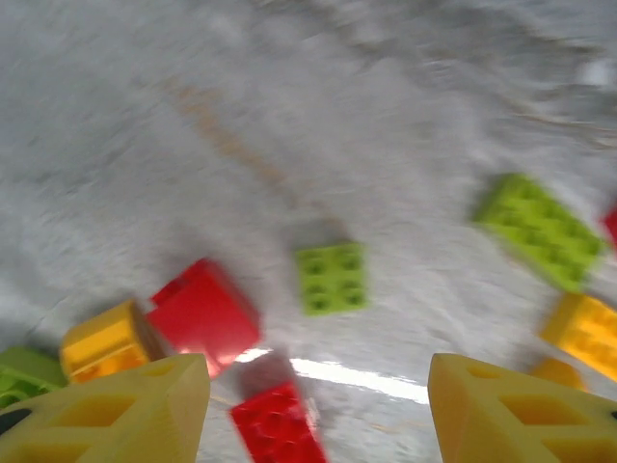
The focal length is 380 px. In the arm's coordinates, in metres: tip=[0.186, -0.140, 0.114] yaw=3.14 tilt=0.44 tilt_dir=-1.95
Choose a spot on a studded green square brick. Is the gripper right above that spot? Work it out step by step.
Studded green square brick: pixel (331, 278)
Going straight down, the gripper lands at: (284, 295)
Error right in the image ≈ 0.020 m
Error up in the image ≈ 0.011 m
Image right, in the arm's axes = (cos(yaw), sin(yaw)) = (cos(3.14), sin(3.14)) = (-1.000, 0.002)
Image up, in the arm's axes = (-sin(yaw), cos(yaw)) = (-0.002, -1.000)
Move = error right * image right + error up * image up = 0.020 * (-1.000, 0.002) + 0.011 * (-0.002, -1.000) = (-0.020, -0.011) m
Target = tip + move = (0.186, -0.140) + (-0.020, -0.011) = (0.166, -0.151) m
Distance to move = sqrt((-0.020)^2 + (-0.011)^2) = 0.023 m
Lined up (within 0.02 m)? 0.023 >= 0.02, so no
